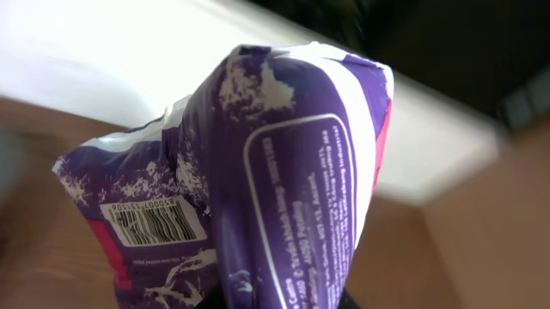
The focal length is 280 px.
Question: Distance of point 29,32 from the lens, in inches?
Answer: 18.3 in

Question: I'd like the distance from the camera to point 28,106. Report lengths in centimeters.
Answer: 58.2 cm

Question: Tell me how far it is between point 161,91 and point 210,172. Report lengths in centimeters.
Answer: 60.1 cm

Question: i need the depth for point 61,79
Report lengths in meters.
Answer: 0.540 m

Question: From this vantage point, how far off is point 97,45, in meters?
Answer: 0.499 m

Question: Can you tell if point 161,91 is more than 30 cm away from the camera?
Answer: yes

